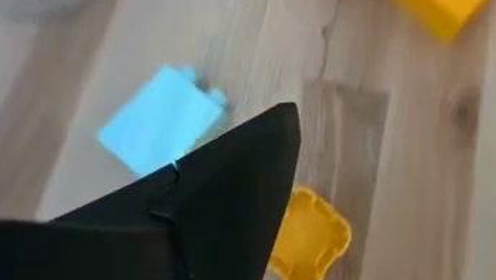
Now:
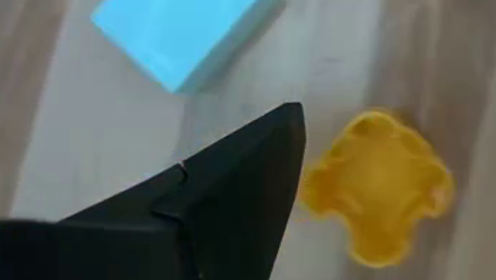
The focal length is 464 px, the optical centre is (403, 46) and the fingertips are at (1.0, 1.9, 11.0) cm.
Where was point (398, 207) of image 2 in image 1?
[316, 258]
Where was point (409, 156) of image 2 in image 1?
[324, 220]
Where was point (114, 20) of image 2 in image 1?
[115, 136]
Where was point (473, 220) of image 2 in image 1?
[372, 268]
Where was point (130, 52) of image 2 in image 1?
[124, 158]
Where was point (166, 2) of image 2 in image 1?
[153, 122]
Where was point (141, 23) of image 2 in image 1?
[136, 138]
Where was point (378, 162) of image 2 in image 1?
[303, 224]
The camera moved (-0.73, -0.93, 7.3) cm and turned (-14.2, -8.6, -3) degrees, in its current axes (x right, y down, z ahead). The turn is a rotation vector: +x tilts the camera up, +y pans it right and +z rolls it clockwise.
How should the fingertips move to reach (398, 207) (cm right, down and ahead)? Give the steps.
In image 1: (316, 258)
Lens distortion: small
Without the rotation = (316, 258) rotated by (14.2, 8.6, 3) degrees = (384, 126)
Shift in y = 126 - 207 = -81 px
Pixels from centre = 126 - 46 = 80 px
Depth = (focal length · move down - pixels from centre · move ahead) / shift = (464 · (-0.93) - 80 · 7.3) / (-81) = (-431.52 - 584) / (-81) = -1015.52 / (-81) = 12.5 cm
Right of the camera = (x - centre x) · depth / focal length = (398 - 403) · 12.5 / 464 = -0.1 cm
Down from the camera = (y - centre y) · depth / focal length = (207 - 46) · 12.5 / 464 = 4.3 cm
Offset = (right, down, depth) - fingertips = (-0.1, 4.3, 12.5) - (1.0, 1.9, 11.0) = (-1.1, 2.4, 1.5) cm
Between the fingers? no
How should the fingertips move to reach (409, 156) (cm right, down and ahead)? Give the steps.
In image 1: (324, 220)
Lens distortion: small
Without the rotation = (324, 220) rotated by (14.2, 8.6, 3) degrees = (392, 94)
Shift in y = 94 - 156 = -62 px
Pixels from centre = 94 - 46 = 48 px
Depth = (focal length · move down - pixels from centre · move ahead) / shift = (464 · (-0.93) - 48 · 7.3) / (-62) = (-431.52 - 350.4) / (-62) = -781.92 / (-62) = 12.6 cm
Right of the camera = (x - centre x) · depth / focal length = (409 - 403) · 12.6 / 464 = 0.2 cm
Down from the camera = (y - centre y) · depth / focal length = (156 - 46) · 12.6 / 464 = 3.0 cm
Offset = (right, down, depth) - fingertips = (0.2, 3.0, 12.6) - (1.0, 1.9, 11.0) = (-0.8, 1.1, 1.6) cm
Between the fingers? maybe
